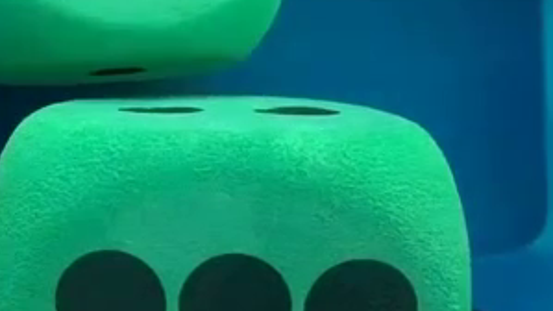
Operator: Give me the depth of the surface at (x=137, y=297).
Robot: The surface at (x=137, y=297) sits about 87 mm away.
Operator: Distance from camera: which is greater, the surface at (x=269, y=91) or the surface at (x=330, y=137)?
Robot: The surface at (x=269, y=91) lies farther out.
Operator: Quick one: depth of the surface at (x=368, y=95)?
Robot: It's about 247 mm away.
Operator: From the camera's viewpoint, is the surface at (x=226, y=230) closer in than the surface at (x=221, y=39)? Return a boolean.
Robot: True
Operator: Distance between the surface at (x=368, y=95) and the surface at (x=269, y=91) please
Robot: ~42 mm
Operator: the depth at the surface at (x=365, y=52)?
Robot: About 245 mm.
